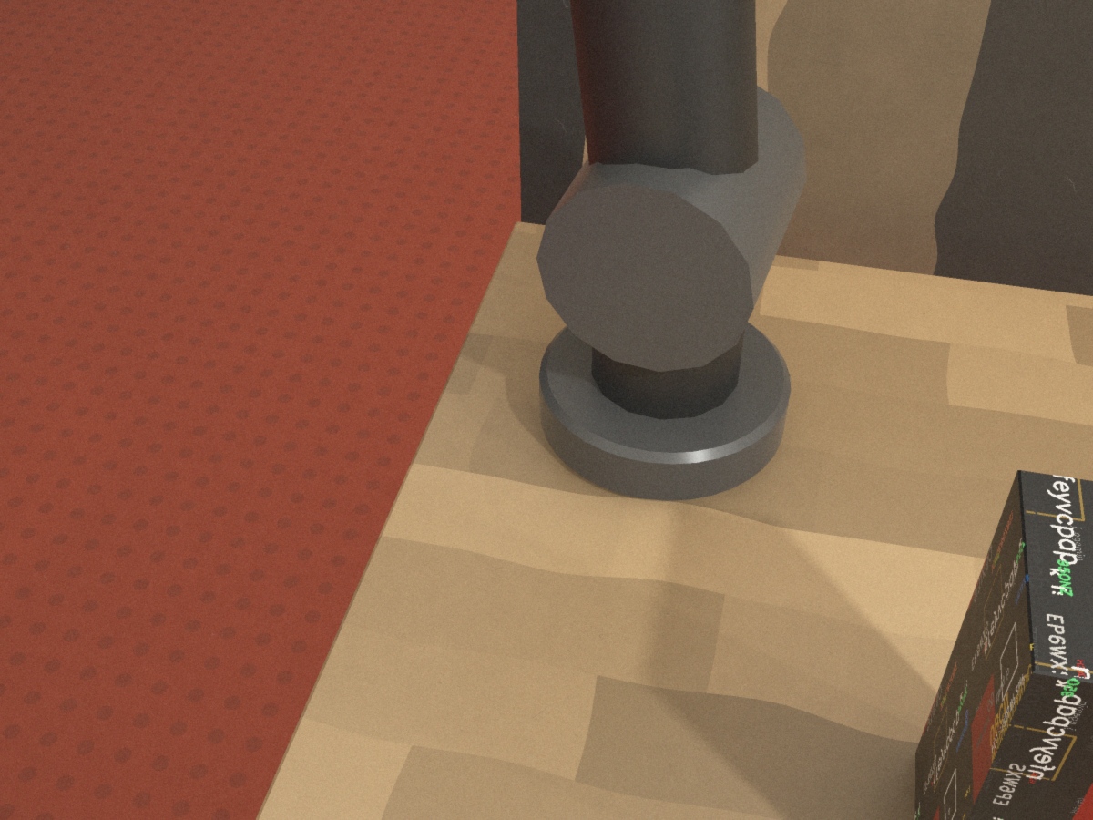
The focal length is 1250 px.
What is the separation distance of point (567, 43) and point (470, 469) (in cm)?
30.5

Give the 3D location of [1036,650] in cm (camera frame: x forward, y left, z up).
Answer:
(36.9, -14.4, -7.1)

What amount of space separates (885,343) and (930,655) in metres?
0.226

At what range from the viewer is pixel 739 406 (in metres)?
0.655

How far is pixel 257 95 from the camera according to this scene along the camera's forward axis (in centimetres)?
271.3

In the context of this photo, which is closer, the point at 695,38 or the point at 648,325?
the point at 695,38

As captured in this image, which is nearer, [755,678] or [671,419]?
[755,678]

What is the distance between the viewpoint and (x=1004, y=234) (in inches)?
32.53

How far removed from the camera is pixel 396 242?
90.91 inches

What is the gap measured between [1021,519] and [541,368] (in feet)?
1.058

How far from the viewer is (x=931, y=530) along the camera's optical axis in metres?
0.638

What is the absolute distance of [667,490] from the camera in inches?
25.32

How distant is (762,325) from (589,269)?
21.3 centimetres

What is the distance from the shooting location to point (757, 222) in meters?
0.561

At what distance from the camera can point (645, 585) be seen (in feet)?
2.009

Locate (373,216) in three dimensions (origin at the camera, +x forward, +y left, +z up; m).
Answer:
(2.372, 0.327, 0.367)

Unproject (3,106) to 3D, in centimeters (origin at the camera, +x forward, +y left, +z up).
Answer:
(268.2, 116.4, 65.1)

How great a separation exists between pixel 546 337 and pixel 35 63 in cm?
248.2

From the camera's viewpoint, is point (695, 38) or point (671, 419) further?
point (671, 419)

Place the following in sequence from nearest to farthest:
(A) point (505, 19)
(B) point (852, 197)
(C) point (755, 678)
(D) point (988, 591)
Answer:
(D) point (988, 591), (C) point (755, 678), (B) point (852, 197), (A) point (505, 19)

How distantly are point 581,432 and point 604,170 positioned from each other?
0.478 feet

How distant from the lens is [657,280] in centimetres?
56.8

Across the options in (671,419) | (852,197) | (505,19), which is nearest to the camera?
(671,419)
